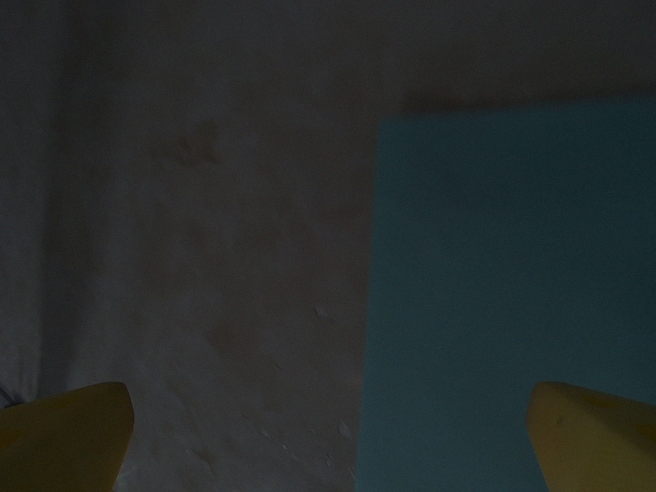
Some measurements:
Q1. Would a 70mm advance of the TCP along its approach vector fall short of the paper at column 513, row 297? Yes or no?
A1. no

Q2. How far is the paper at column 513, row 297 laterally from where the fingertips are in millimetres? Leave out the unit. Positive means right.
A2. +63

